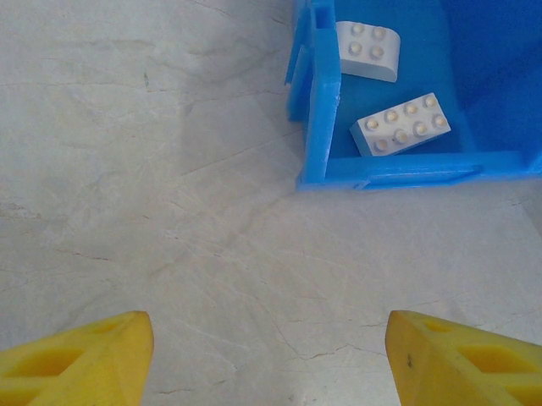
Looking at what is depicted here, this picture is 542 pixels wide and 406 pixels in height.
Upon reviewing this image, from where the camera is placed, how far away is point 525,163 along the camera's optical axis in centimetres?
20.5

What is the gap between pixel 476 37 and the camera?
244 millimetres

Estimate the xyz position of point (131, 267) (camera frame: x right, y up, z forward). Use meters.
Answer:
(-0.097, -0.046, 0.239)

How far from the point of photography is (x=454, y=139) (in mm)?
260

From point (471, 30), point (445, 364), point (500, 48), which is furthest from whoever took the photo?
point (471, 30)

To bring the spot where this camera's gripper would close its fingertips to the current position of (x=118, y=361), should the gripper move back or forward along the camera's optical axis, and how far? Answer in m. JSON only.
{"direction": "back", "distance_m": 0.019}

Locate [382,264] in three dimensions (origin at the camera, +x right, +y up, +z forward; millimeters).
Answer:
(87, -45, 249)

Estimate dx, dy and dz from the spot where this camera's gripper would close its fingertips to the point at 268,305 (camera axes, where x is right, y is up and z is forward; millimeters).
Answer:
(1, -38, 148)

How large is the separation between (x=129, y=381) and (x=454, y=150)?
0.268m

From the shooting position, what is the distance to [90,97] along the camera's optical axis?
254mm

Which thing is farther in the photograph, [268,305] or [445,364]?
[268,305]

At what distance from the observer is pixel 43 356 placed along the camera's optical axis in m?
0.070

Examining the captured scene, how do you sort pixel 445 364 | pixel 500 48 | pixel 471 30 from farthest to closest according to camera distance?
1. pixel 471 30
2. pixel 500 48
3. pixel 445 364

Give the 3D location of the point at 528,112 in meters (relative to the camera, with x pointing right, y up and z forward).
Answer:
(0.162, 0.057, 0.203)

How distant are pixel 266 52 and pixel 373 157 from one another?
0.432ft

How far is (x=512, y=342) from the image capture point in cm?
7.0

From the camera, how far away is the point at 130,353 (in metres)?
0.080

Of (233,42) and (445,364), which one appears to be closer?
(445,364)

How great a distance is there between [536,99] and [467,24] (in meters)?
0.094

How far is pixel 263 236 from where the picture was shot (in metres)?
0.247

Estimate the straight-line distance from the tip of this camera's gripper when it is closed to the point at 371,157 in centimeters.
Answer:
14.1

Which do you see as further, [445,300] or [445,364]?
[445,300]

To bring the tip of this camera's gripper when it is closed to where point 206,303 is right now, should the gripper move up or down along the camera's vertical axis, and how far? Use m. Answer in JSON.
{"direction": "down", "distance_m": 0.036}

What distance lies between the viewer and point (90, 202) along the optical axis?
244mm

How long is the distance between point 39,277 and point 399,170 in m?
0.255

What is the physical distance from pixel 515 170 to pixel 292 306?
6.70 inches

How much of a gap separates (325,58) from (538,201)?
23.0 cm
